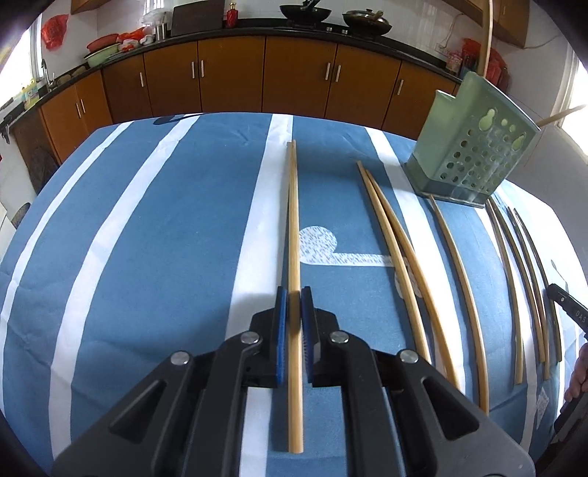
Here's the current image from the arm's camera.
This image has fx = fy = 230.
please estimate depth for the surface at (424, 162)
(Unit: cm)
19.6 cm
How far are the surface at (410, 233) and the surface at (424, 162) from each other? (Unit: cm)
8.6 cm
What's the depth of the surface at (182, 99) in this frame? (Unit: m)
1.057 m
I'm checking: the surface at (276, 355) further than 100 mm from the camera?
Nope
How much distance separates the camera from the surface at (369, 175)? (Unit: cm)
20.6 cm
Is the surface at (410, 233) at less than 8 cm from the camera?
Nope
